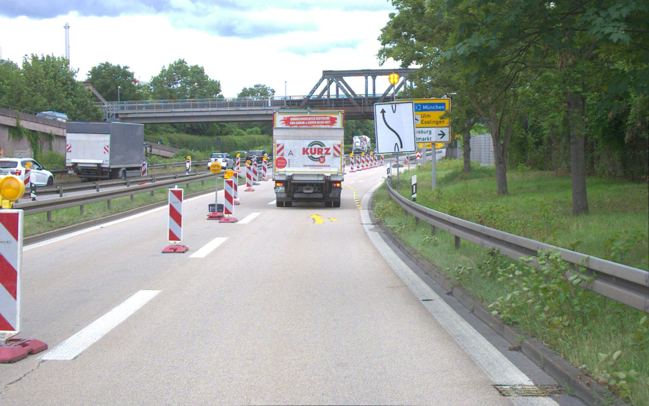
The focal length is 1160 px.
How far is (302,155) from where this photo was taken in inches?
1605

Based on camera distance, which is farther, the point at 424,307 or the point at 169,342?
the point at 424,307

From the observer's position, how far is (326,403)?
8.10 m

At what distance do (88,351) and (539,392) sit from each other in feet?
13.5

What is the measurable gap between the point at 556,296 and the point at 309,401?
301 centimetres

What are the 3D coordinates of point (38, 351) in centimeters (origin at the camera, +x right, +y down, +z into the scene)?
(-243, 130, 994)

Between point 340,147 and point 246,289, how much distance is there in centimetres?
2459

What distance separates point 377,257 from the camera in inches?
872

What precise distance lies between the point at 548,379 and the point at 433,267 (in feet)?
33.3

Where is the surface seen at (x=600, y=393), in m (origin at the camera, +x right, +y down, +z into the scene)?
(1.88, 1.30, 7.82)

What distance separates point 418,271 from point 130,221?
53.2ft

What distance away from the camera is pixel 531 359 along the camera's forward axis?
10.0 metres

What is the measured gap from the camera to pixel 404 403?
26.6 ft

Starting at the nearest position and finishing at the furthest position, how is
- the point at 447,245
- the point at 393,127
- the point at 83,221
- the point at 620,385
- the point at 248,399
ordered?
the point at 620,385 → the point at 248,399 → the point at 447,245 → the point at 83,221 → the point at 393,127

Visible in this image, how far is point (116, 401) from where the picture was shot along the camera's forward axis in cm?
810

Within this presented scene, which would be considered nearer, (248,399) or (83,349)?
(248,399)

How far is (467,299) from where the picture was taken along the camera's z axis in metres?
14.8

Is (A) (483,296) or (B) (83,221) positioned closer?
(A) (483,296)

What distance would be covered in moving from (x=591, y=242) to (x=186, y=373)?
473 inches

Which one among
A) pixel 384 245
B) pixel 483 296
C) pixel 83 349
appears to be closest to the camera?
pixel 83 349

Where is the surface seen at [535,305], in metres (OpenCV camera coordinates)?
(1.95, 0.96, 10.59)

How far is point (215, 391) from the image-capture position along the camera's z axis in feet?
28.0

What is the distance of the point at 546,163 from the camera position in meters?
54.9
